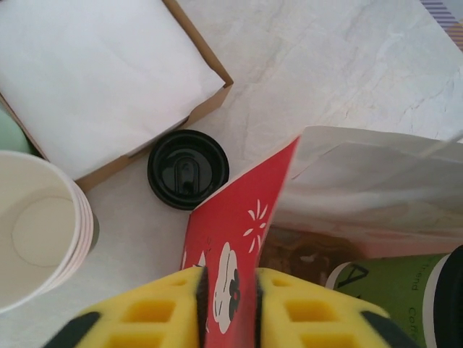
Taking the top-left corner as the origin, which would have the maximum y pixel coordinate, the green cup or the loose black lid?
the green cup
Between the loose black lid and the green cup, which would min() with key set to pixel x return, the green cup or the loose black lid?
the loose black lid
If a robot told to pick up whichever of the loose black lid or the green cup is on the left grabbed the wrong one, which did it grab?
the green cup
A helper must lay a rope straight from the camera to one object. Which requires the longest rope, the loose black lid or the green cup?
the loose black lid
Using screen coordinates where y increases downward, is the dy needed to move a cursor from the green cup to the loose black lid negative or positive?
negative
